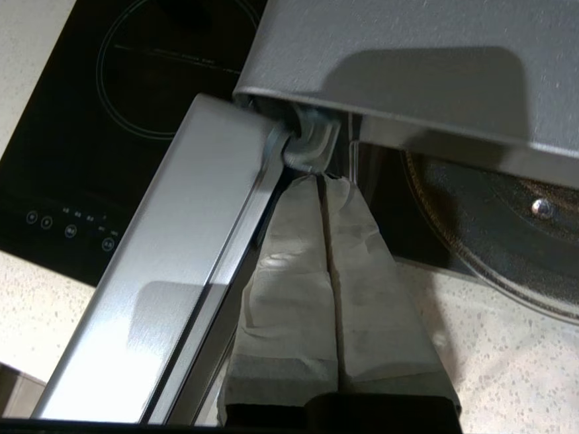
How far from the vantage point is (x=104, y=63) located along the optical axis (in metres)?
0.450

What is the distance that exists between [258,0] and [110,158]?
0.219 m

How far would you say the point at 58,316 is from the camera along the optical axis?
1.308 ft

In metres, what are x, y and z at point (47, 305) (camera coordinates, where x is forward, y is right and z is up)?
(0.403, -0.234, -0.086)

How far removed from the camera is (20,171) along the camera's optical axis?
43.8cm

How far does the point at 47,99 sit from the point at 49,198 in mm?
115

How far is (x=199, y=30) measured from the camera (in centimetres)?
43.9

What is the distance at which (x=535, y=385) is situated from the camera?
331 mm

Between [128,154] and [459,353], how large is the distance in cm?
35.1

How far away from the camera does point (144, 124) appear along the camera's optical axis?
42.4 centimetres

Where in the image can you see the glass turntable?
(547, 238)

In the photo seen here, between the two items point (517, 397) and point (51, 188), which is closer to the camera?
point (517, 397)

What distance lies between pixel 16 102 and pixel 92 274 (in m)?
0.225

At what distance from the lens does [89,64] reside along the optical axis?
1.487ft

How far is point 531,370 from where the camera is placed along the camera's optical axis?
0.333m

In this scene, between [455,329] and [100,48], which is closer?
[455,329]

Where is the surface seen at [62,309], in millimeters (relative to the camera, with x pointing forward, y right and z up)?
(399, -217, -88)
